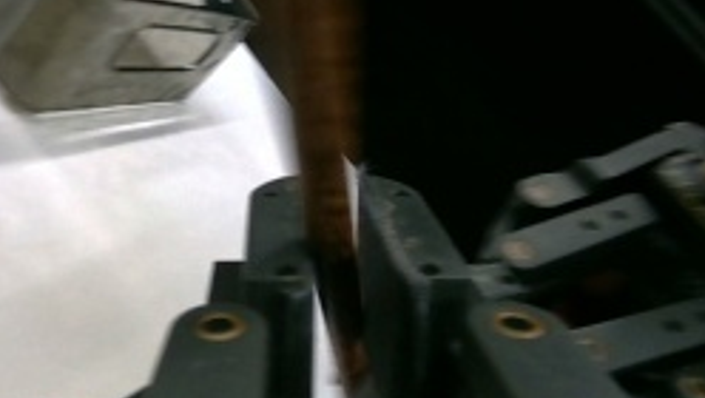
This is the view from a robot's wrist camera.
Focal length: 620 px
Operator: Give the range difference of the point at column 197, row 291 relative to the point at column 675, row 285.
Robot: 12.7 cm
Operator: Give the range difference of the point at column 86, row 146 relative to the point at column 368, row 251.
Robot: 20.1 cm
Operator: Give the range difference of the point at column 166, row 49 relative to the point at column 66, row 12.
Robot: 6.7 cm
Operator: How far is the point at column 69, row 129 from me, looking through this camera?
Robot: 28.9 cm
